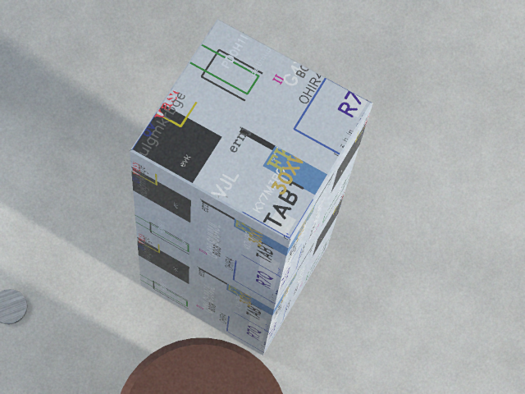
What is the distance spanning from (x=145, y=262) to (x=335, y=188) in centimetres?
12.0

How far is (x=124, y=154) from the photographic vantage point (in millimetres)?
761

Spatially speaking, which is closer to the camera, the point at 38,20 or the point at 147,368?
the point at 147,368

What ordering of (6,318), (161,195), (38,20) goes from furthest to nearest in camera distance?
(38,20) → (6,318) → (161,195)

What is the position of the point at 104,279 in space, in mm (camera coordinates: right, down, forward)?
(-81, 43, 736)

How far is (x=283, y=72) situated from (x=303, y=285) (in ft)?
0.608

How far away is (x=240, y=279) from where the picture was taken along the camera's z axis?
0.632 metres

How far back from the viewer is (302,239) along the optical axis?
1.957 ft

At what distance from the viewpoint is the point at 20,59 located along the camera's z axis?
77.6cm

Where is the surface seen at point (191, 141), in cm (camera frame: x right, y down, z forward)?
(-2.8, -2.2, 56.4)

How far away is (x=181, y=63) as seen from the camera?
2.562 ft

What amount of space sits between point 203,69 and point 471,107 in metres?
0.248

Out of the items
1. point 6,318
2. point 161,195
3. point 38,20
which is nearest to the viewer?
point 161,195

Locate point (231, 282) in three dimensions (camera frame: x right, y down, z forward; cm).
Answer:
(-1.4, 3.9, 64.4)

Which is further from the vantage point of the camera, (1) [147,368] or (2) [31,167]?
(2) [31,167]

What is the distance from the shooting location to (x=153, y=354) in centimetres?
61.5

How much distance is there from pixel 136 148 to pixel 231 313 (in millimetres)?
152

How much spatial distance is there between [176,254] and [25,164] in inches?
5.59

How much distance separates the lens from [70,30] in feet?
2.572

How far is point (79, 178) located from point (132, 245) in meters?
0.047

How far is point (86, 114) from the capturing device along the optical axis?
2.517 ft

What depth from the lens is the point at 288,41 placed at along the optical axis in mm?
789

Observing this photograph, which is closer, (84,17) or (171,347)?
(171,347)
